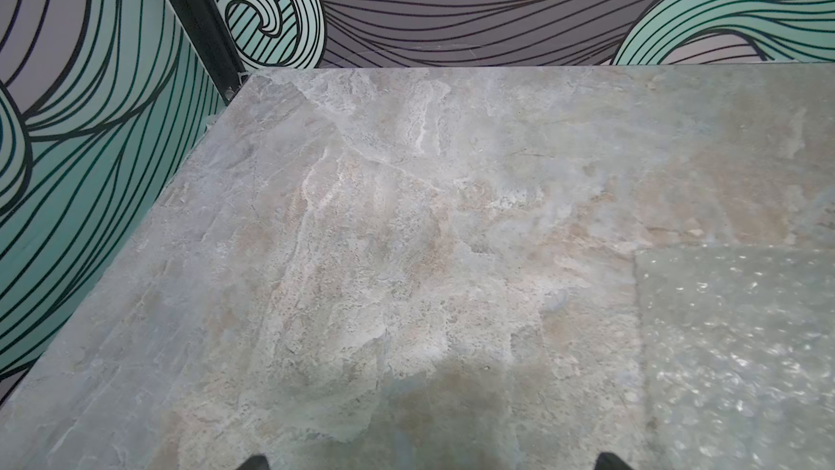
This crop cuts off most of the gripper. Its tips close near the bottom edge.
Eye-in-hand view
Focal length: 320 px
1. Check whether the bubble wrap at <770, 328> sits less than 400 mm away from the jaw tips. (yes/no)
Yes.
